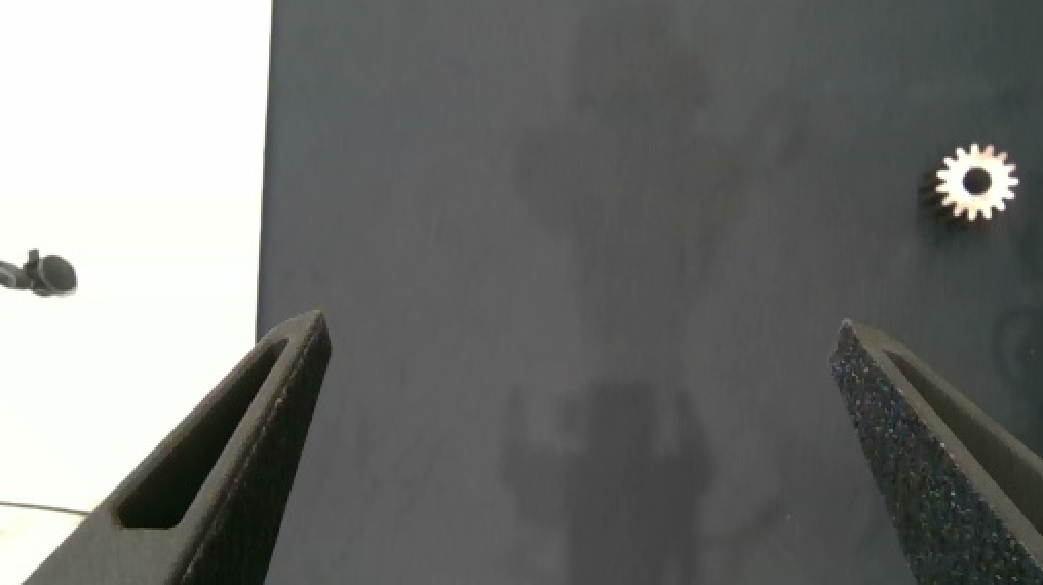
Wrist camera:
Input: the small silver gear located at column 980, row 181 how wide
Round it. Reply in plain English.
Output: My estimate is 4 cm.
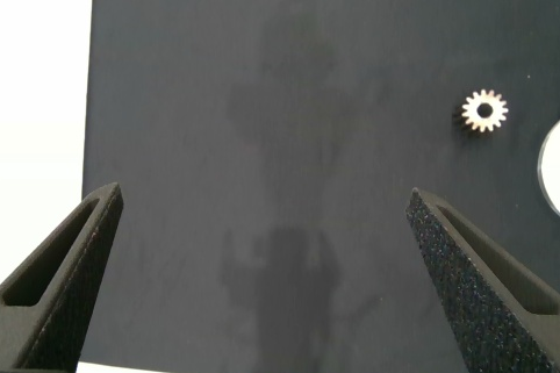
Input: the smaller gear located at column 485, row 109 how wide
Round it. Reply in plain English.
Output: My estimate is 4 cm.
